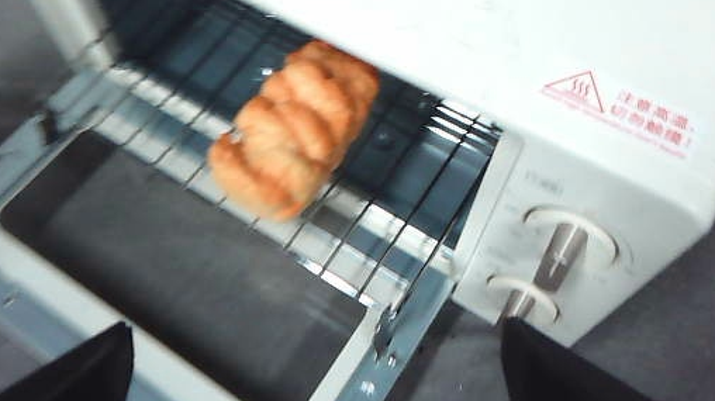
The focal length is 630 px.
Forward distance along the tool axis, fingertips to the oven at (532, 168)?
A: 7.0 centimetres
B: 2.7 centimetres
C: 4.4 centimetres
D: 11.2 centimetres
D
Determine the left-right offset of the bread at (297, 130) from the fingertips. I need it in centimeters.
Left: 1.0 centimetres.
Should you shift left or right to be lined up with the oven?
A: left
B: right
B
distance from camera to the bread at (297, 130)?
A: 30.7 centimetres
B: 20.5 centimetres
A
